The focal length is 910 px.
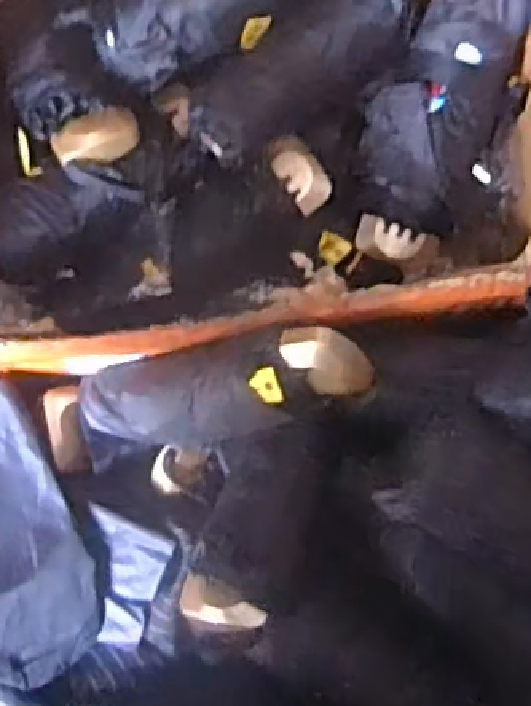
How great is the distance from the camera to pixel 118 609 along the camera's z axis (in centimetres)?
52.4

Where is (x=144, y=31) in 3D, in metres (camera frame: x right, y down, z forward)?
(-0.073, -0.193, 0.553)

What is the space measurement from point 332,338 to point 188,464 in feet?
0.452

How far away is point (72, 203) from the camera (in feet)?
1.847

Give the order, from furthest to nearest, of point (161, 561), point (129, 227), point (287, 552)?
1. point (129, 227)
2. point (161, 561)
3. point (287, 552)

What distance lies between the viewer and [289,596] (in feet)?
1.520

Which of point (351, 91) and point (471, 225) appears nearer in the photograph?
point (351, 91)

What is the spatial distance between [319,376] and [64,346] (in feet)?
0.451

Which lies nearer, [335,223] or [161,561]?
[161,561]

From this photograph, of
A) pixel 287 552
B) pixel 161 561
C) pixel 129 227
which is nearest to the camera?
pixel 287 552

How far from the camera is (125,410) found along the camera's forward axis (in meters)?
0.504

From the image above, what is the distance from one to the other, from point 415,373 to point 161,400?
0.134 metres

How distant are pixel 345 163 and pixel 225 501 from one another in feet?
0.805

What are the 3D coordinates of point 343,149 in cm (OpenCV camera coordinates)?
(5.0, -13.2, 59.9)

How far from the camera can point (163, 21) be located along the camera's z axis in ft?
1.804

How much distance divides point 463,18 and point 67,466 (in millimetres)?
356

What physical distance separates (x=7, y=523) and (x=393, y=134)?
12.83 inches

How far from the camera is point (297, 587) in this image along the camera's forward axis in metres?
0.465

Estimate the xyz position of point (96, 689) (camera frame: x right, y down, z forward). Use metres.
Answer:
(-0.100, 0.200, 0.529)

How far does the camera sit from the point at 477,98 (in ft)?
1.874

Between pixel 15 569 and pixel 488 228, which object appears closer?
pixel 15 569

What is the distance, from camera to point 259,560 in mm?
460

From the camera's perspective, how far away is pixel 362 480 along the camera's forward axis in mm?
469
